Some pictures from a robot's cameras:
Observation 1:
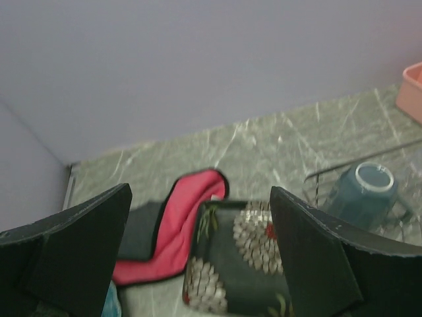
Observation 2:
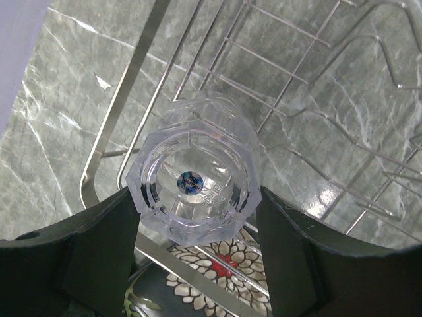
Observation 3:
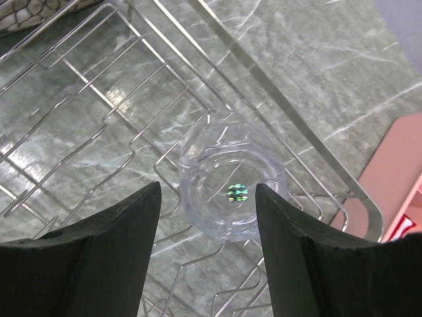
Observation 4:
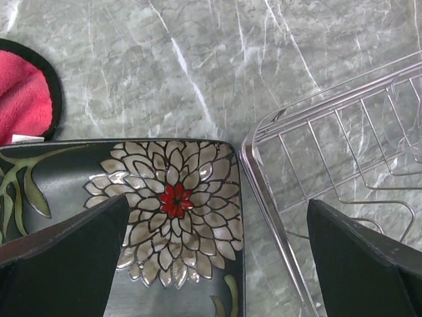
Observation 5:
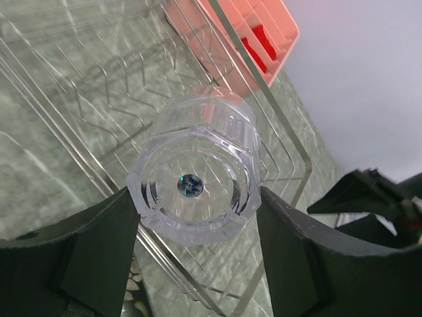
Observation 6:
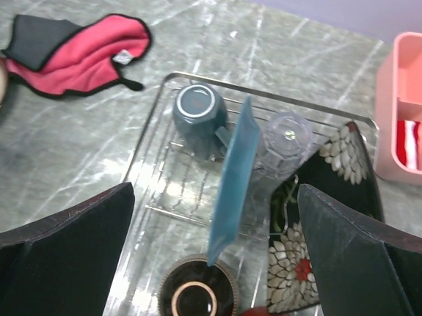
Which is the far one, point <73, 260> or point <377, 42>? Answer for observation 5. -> My answer is point <377, 42>.
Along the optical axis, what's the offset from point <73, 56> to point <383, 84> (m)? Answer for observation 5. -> Approximately 0.304m.
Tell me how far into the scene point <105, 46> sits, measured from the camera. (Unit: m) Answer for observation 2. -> 0.259m, roughly.
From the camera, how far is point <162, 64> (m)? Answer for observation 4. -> It's roughly 0.290m from the lens.
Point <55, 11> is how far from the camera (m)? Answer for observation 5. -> The camera is 0.342m from point <55, 11>.
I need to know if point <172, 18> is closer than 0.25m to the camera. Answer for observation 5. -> no
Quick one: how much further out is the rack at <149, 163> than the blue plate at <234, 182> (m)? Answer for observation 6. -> I'd say 0.224m.
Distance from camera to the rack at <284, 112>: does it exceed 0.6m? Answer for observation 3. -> no
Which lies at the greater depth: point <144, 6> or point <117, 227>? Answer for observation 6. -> I'd go with point <144, 6>.
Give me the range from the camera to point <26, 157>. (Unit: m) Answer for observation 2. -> The camera is 0.309m from point <26, 157>.
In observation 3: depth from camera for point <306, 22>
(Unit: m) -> It's about 0.309m away.
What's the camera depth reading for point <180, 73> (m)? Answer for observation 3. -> It's 0.271m away.
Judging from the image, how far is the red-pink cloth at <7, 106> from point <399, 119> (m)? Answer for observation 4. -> Looks like 0.358m.
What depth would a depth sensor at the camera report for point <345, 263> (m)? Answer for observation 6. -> Approximately 0.089m.
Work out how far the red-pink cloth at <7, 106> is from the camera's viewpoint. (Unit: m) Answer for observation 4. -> The red-pink cloth at <7, 106> sits about 0.253m away.
